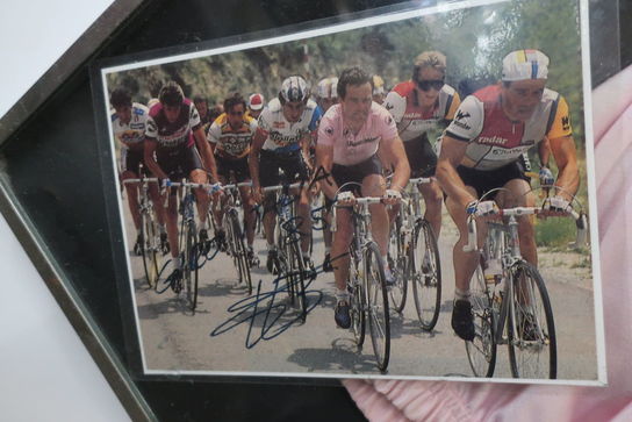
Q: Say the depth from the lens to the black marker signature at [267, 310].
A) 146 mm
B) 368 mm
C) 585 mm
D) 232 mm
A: B)
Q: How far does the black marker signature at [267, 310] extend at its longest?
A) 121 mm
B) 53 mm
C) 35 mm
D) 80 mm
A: D)
